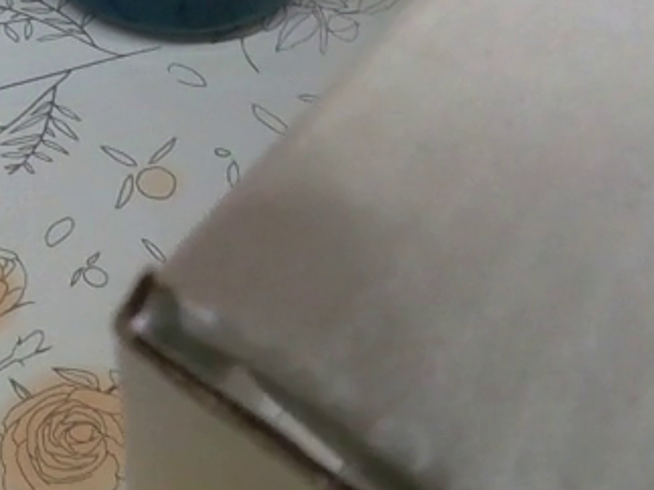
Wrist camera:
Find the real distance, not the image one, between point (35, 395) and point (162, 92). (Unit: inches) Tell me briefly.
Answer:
3.3 inches or so.
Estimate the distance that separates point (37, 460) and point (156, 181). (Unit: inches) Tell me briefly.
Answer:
Roughly 2.8 inches in a straight line.
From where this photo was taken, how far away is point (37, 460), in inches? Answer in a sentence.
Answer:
It's about 5.9 inches away.
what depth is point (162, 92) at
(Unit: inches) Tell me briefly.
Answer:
Approximately 7.9 inches.
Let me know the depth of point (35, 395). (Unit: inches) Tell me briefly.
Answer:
Estimated at 6.1 inches.
